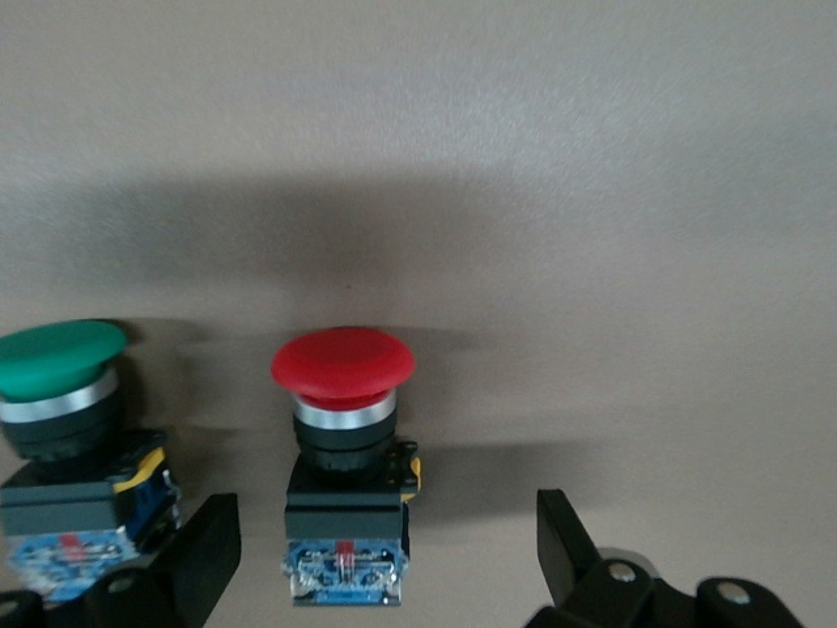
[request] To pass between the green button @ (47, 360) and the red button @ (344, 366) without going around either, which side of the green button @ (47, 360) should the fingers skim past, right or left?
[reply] right
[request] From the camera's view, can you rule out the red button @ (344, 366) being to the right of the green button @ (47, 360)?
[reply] no
